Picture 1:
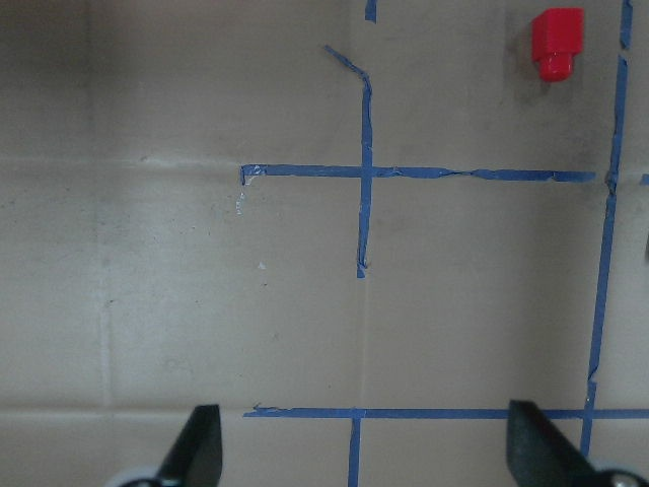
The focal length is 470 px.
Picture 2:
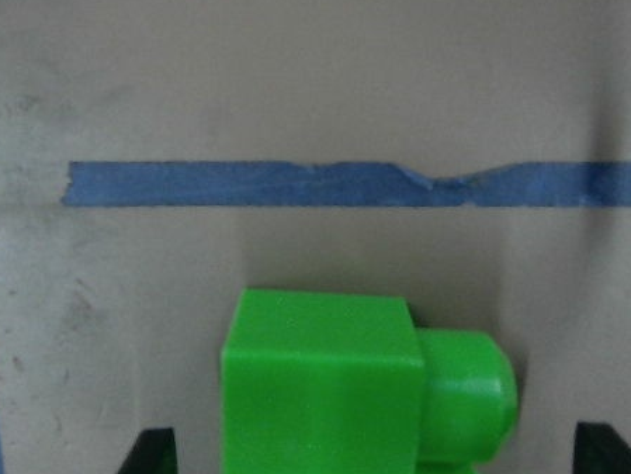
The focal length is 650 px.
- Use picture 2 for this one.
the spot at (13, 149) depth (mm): 145
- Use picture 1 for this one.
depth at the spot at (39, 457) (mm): 471
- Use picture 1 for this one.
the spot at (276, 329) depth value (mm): 462
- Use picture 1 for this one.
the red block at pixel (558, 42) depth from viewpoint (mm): 402
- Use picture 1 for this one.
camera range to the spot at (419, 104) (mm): 438
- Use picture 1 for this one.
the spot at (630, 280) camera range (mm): 466
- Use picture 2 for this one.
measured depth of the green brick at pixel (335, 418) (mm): 124
